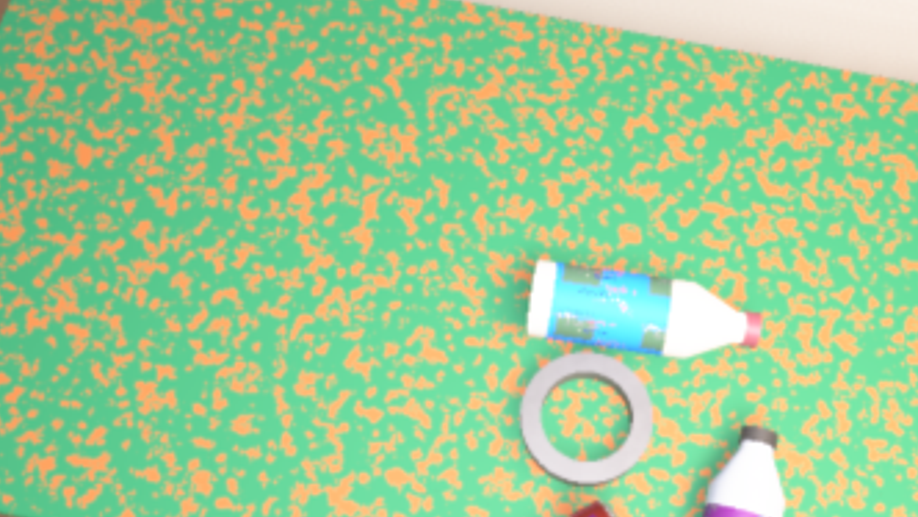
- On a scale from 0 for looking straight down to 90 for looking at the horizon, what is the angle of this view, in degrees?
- 22 degrees
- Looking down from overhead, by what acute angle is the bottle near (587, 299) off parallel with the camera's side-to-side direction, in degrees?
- 10 degrees
